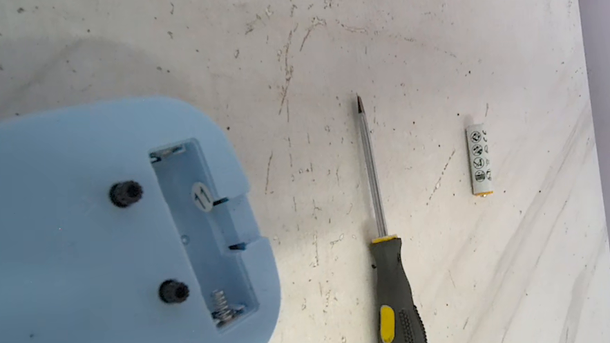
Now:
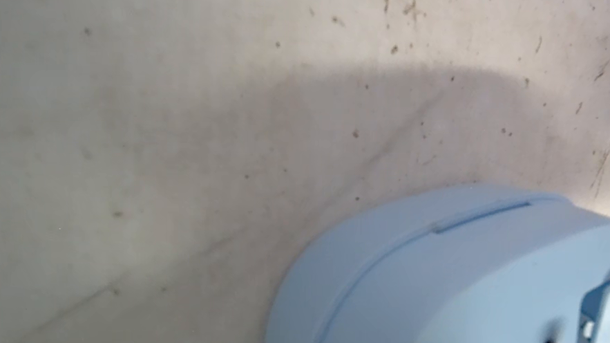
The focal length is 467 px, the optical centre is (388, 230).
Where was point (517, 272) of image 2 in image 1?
[107, 106]
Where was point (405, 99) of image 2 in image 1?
[43, 43]
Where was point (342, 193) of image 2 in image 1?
[0, 110]
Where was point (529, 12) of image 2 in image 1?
out of view
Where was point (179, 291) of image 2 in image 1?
out of view
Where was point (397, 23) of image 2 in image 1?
out of view
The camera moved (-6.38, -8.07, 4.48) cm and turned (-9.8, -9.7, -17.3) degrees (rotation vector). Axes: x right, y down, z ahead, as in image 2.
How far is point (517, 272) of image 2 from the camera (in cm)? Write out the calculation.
Same point in image 1: (107, 106)
Lens distortion: small, but non-square pixels can throw off triangulation
Depth ≈ 8.7 cm
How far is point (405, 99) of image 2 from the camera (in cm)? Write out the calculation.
Same point in image 1: (43, 43)
Lens distortion: small, but non-square pixels can throw off triangulation
Depth ≈ 10.6 cm
